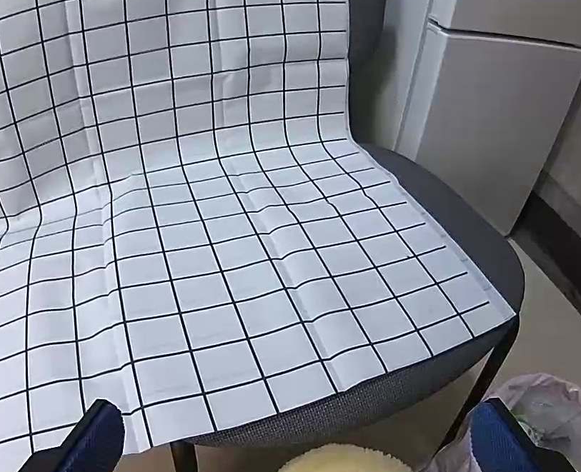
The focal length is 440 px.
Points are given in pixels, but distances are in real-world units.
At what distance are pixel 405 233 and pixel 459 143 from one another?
389mm

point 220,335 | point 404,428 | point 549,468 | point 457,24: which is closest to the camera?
point 549,468

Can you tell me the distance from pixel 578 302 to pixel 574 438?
0.61 metres

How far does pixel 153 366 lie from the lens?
1.030ft

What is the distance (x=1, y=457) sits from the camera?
24.5 cm

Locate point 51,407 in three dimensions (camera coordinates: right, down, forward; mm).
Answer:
(-181, 124, 278)

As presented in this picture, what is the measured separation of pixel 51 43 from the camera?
38.2 centimetres

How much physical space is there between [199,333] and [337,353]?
0.11 m

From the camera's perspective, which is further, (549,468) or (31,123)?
(31,123)

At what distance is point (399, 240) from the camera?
0.45 metres

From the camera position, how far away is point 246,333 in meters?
0.35

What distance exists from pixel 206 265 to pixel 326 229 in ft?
0.42

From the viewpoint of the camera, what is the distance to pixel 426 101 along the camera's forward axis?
2.158 feet

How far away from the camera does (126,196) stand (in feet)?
1.58

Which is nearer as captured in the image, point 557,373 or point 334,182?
point 334,182

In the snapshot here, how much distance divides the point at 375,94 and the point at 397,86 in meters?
0.06

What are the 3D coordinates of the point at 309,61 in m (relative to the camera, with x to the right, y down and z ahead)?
(0.024, -0.226, 0.536)

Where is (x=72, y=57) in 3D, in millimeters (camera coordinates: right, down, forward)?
(-231, -197, 404)

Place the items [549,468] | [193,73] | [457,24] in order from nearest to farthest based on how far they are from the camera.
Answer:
[549,468] → [193,73] → [457,24]

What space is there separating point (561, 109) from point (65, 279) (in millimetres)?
1014

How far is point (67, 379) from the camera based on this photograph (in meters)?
0.30

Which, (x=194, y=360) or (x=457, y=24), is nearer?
(x=194, y=360)

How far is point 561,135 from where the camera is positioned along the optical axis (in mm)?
987
